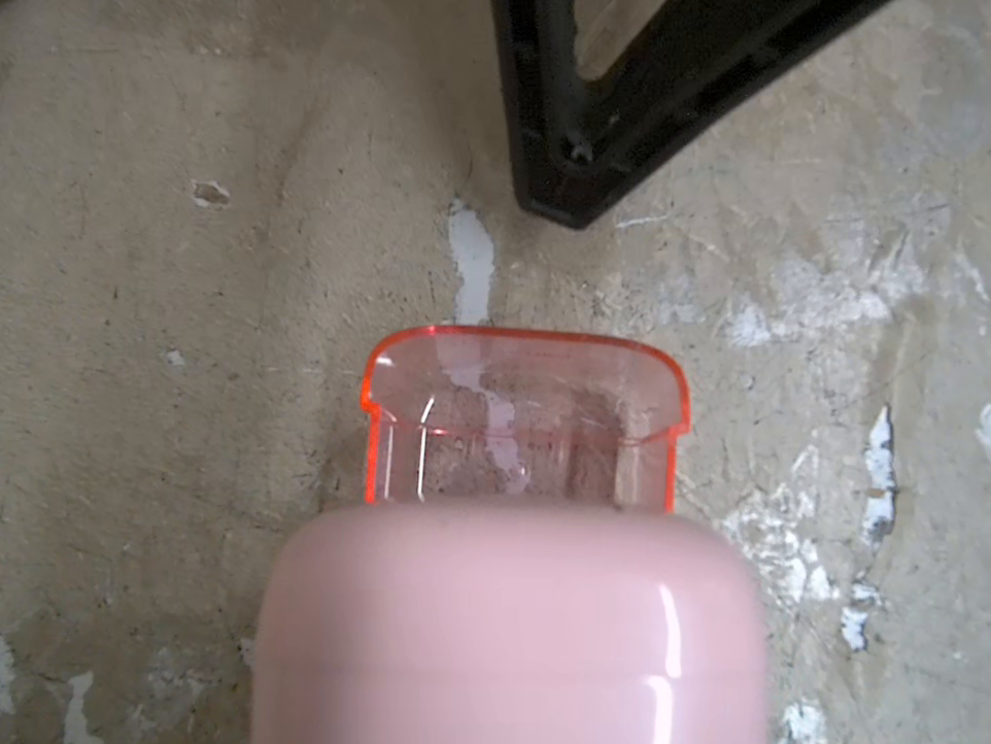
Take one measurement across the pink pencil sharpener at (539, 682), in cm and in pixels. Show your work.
Real span ≈ 5.1 cm
Endpoints: (255, 679), (766, 686)
Span in pixels = sqrt((766 - 255)^2 + (686 - 679)^2) = 511 px
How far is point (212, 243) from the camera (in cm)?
16.3
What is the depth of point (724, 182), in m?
0.158
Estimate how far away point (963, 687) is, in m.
0.138
